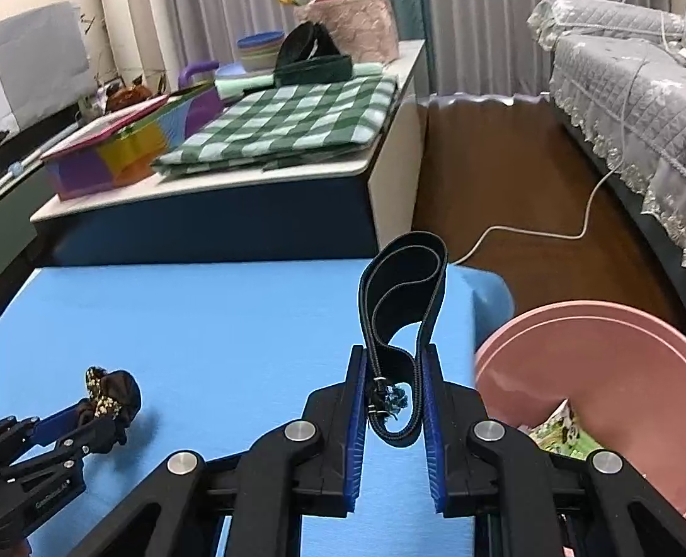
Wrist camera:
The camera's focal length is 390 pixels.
### Distance of the colourful box at (x=116, y=147) from the lens?
0.412 m

### Measure the straight-line distance from the blue table at (x=217, y=331) to the scrunchie at (x=113, y=394).
0.125 m

### Estimate the real-world distance between the colourful box at (x=116, y=147) and the pink bin at (x=633, y=375).
0.654 m

### What depth would a depth sensor at the camera report for the pink bin at (x=633, y=375)?
0.309 m

### Identify the one closer to the camera: the white-topped cabinet at (x=242, y=179) or the scrunchie at (x=113, y=394).
the scrunchie

### How far does the blue table at (x=217, y=331) lie from the point of view of this shot?
0.351 m

